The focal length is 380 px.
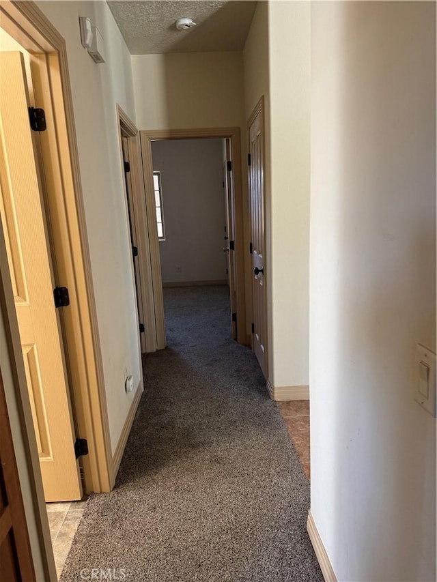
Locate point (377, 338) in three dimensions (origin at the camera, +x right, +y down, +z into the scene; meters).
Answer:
(0.38, 0.12, 0.92)

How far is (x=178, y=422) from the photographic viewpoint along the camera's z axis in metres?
2.59

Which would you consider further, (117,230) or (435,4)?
(117,230)

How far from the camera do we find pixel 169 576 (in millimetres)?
1478

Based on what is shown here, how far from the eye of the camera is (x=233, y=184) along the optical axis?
3.70 m

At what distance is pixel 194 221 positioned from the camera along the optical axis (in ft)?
23.0

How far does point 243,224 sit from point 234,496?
2.50m

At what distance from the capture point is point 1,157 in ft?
5.11

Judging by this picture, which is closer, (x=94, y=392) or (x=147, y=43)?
(x=94, y=392)

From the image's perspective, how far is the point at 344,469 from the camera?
3.88 ft

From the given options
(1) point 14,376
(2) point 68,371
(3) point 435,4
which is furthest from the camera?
(2) point 68,371

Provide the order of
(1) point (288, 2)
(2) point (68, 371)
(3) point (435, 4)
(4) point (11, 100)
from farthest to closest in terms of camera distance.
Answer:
1. (1) point (288, 2)
2. (2) point (68, 371)
3. (4) point (11, 100)
4. (3) point (435, 4)

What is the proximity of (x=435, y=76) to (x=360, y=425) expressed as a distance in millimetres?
835

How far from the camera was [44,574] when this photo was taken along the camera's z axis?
3.95 feet

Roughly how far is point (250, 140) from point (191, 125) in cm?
60

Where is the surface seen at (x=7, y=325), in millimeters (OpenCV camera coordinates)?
(-576, 95, 1035)

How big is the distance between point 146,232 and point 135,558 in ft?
8.80

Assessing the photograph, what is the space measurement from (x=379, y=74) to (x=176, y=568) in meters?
1.80

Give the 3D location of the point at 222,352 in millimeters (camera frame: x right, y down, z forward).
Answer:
(45, 618, 3824)

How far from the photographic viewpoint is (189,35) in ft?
9.88

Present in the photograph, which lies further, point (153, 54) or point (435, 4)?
point (153, 54)

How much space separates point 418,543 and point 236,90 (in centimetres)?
360

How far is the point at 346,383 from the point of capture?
1.13 meters
